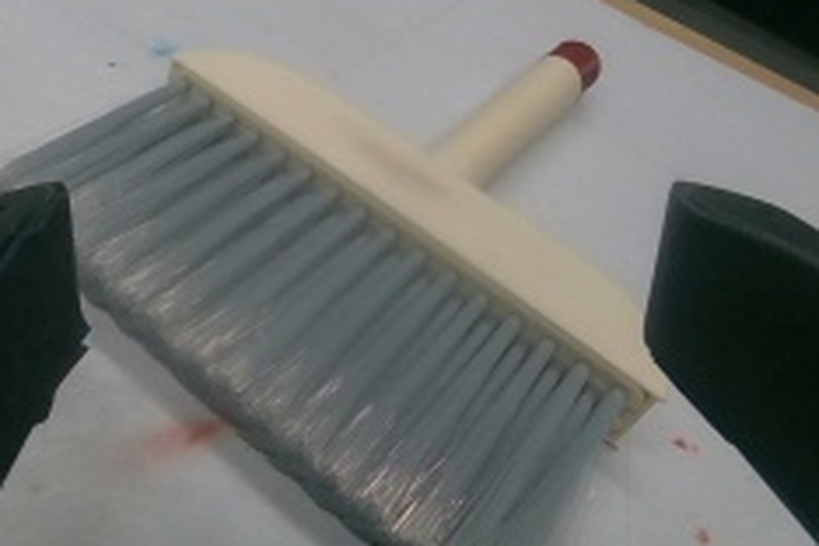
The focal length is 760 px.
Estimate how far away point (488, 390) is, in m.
0.176
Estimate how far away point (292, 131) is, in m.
0.212
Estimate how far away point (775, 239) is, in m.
0.078
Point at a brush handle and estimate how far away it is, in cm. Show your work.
Pixel: (537, 96)
Endpoints: (500, 89), (539, 134)
Size in pixels = √((539 − 500)² + (134 − 89)²) = 60 px
Physical size ≈ 2.2 cm
Distance from the camera = focal length × physical size / size in pixels = 760 × 2.2 / 60 = 27.9 cm
